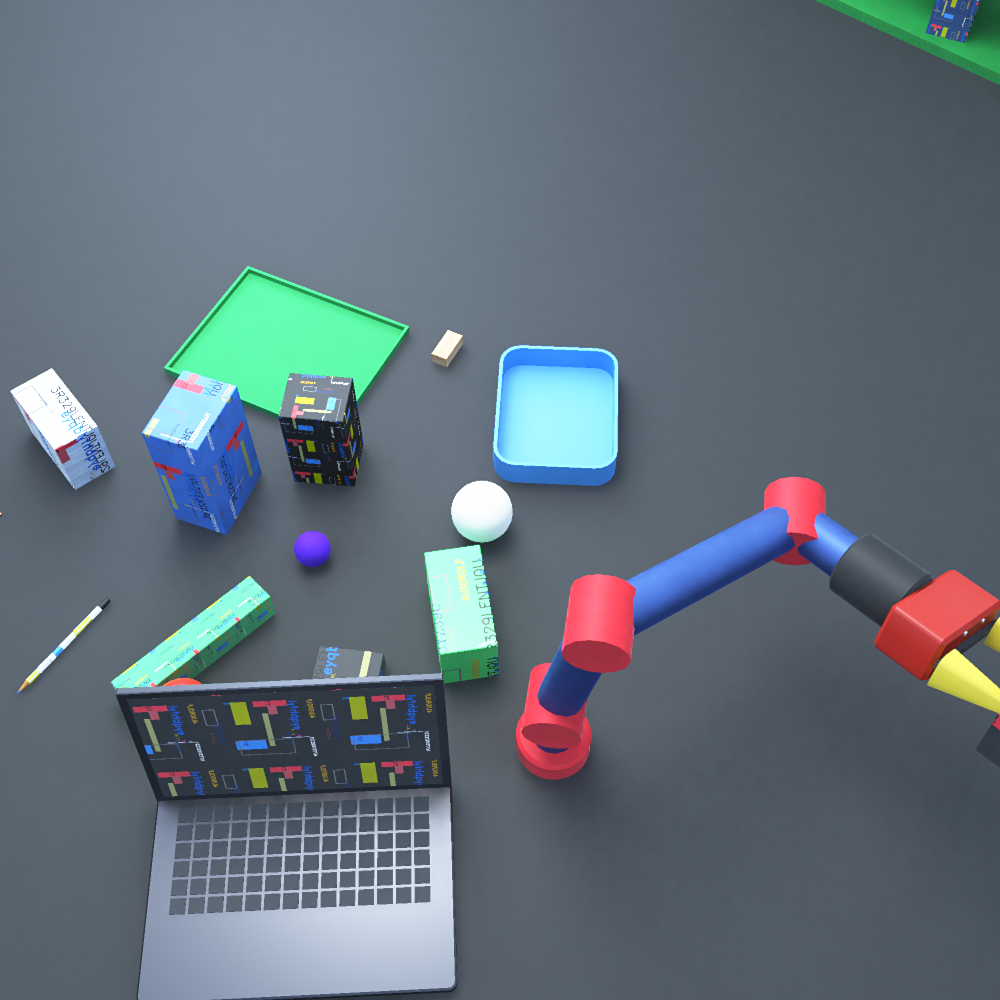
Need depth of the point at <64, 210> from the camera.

Around 1.85 meters.

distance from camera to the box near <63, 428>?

Around 1.52 meters.

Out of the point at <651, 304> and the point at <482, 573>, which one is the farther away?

The point at <651, 304>.

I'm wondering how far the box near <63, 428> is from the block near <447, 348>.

Around 0.49 meters.

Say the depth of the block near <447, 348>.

Around 1.68 meters.

